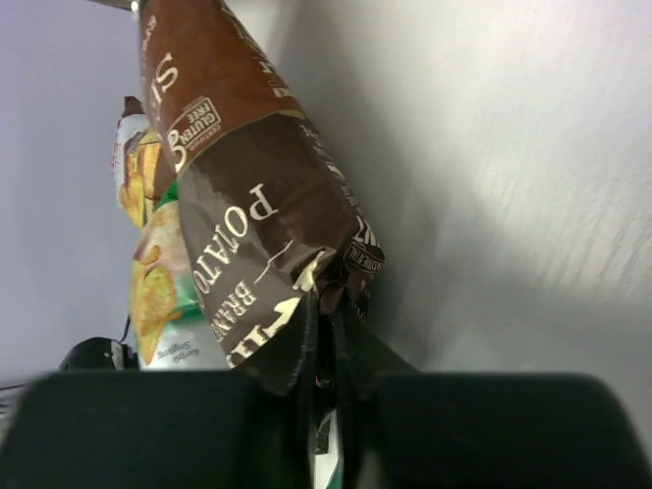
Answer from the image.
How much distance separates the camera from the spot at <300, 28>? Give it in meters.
0.258 m
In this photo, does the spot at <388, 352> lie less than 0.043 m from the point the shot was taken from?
no
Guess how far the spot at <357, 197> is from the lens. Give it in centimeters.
20.7 cm
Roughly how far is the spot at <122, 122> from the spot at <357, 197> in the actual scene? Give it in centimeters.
46.9 cm
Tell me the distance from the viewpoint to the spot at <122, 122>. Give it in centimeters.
54.0 cm
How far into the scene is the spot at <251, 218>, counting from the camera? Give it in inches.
5.9 in
